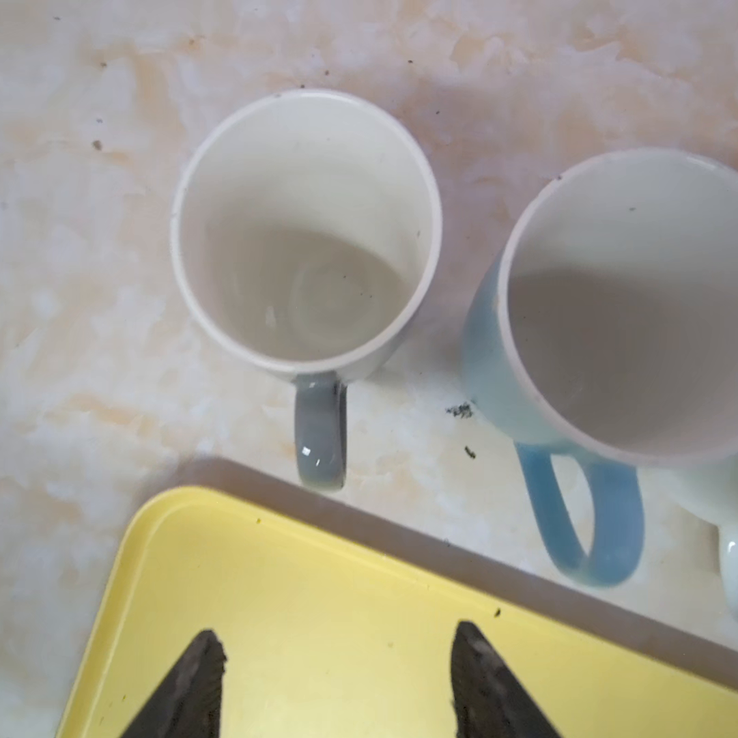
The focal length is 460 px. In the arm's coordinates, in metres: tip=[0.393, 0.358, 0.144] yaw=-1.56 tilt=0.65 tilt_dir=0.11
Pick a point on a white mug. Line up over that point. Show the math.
White mug: at (300, 160)
Going straight down, the gripper lands at: (358, 560)
Error right in the picture ≈ -0.017 m
Error up in the picture ≈ 0.135 m
Picture right, in the arm's axes = (cos(yaw), sin(yaw)) = (cos(-1.56), sin(-1.56)) = (0.011, -1.000)
Picture up, in the arm's axes = (-sin(yaw), cos(yaw)) = (1.000, 0.011)
Move = error right × picture right + error up × picture up = -0.017 × (0.011, -1.000) + 0.135 × (1.000, 0.011) = (0.135, 0.018) m
Target = tip + move = (0.393, 0.358) + (0.135, 0.018) = (0.528, 0.376) m
Length of the move = √(0.135² + 0.018²) = 0.136 m
Lined up to begin with (within 0.02 m)? 0.136 ≥ 0.02, so no
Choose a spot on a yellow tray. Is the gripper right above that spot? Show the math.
Yellow tray: at (332, 621)
Going straight down, the gripper lands at: (358, 560)
Error right in the picture ≈ -0.012 m
Error up in the picture ≈ -0.026 m
Picture right, in the arm's axes = (cos(yaw), sin(yaw)) = (cos(-1.56), sin(-1.56)) = (0.011, -1.000)
Picture up, in the arm's axes = (-sin(yaw), cos(yaw)) = (1.000, 0.011)
Move = error right × picture right + error up × picture up = -0.012 × (0.011, -1.000) + (-0.026) × (1.000, 0.011) = (-0.026, 0.012) m
Target = tip + move = (0.393, 0.358) + (-0.026, 0.012) = (0.367, 0.370) m
Length of the move = √((-0.026)² + 0.012²) = 0.029 m
Lined up (within 0.02 m)? 0.029 ≥ 0.02, so no
